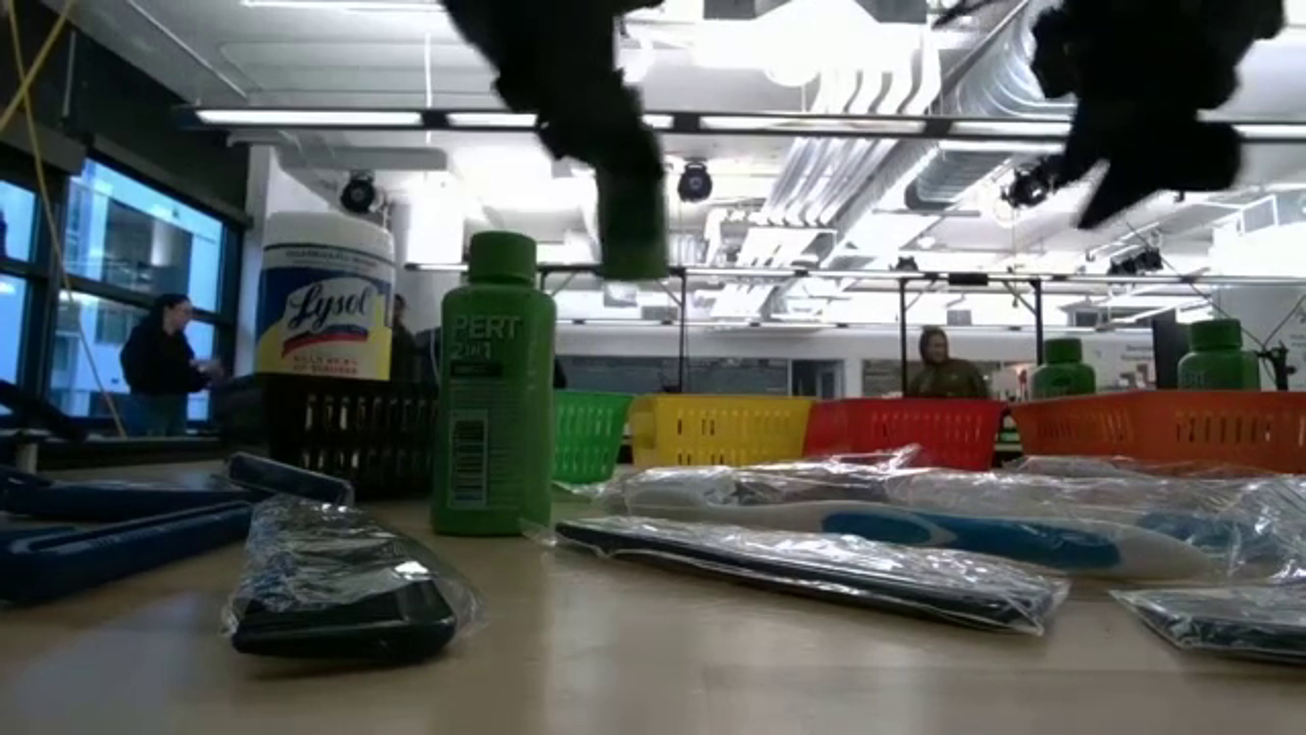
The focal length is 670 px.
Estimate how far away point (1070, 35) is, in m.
0.414
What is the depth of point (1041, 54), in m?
0.424
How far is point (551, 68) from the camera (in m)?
0.310
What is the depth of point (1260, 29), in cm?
36.9
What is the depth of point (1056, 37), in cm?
42.0
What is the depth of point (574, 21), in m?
0.302
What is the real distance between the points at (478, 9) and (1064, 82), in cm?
39.2
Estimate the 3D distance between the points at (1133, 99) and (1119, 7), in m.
0.047
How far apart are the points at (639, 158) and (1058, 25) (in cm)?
29.1
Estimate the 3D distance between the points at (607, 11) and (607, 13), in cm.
0.1
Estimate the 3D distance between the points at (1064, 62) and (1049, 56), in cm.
1.0
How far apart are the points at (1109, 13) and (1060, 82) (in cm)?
5.1
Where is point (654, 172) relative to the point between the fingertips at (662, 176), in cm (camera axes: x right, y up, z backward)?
-0.4, -0.2, 1.3
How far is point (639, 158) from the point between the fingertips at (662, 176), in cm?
2.0
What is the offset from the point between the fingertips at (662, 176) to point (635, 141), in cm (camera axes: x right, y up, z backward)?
-1.3, 1.2, 1.8
